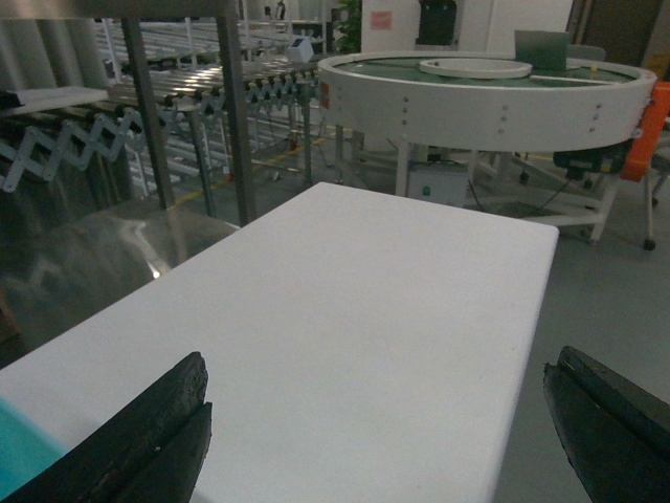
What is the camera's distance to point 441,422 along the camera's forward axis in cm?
39.3

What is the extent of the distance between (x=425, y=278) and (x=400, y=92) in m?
1.305

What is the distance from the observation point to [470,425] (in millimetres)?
391

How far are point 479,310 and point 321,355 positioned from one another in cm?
21.6

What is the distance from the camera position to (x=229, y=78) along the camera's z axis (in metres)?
1.087

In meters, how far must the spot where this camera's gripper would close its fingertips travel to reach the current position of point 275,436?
0.319

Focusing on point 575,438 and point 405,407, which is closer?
point 575,438

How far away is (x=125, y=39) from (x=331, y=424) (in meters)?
1.316

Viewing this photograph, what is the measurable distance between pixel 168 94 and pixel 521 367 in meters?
1.818

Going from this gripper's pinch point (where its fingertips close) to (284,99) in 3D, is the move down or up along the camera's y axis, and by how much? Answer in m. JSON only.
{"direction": "up", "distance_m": 0.941}

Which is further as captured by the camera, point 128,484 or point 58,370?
point 58,370

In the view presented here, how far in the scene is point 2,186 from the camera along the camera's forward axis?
1.251 meters

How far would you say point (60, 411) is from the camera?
404 millimetres

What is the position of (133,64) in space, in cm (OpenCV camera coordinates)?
(-63.2, -59.3, 125.2)

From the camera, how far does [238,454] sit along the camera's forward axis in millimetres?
365

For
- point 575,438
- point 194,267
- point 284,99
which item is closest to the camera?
point 575,438

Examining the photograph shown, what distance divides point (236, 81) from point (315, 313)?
0.807 metres

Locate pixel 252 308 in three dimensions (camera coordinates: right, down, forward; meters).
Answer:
(-0.121, 0.059, 0.550)

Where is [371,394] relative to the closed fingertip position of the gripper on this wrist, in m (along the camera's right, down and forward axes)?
(0.016, 0.109, 0.323)

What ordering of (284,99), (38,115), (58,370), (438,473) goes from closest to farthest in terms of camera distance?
(438,473), (58,370), (38,115), (284,99)

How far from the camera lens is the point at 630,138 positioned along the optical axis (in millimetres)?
1906

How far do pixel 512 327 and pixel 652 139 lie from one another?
1.898 m

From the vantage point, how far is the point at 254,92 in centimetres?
212.9

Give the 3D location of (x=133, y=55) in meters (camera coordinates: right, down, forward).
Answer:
(-0.625, -0.614, 1.237)

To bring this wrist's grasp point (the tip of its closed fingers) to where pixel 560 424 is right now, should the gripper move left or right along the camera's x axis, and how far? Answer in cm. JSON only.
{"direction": "right", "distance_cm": 4.1}

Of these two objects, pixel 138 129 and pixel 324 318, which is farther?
pixel 138 129

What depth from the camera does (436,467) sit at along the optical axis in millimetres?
355
